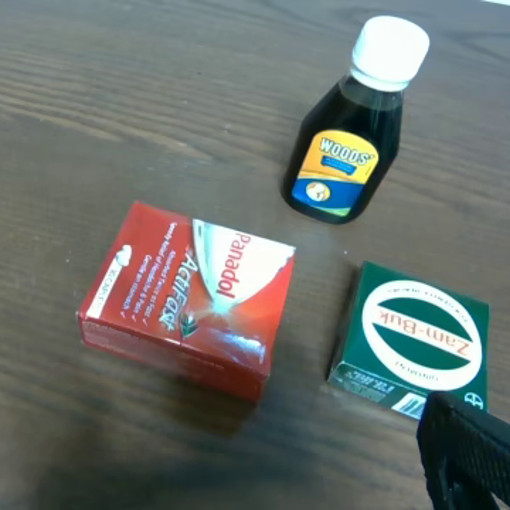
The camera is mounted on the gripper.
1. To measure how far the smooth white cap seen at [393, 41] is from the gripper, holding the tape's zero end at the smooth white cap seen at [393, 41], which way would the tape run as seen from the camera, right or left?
Left
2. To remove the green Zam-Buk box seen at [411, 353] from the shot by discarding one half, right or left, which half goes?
Right
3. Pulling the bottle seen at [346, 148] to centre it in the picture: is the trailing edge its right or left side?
Right
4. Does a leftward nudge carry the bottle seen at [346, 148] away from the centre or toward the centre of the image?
Toward the centre
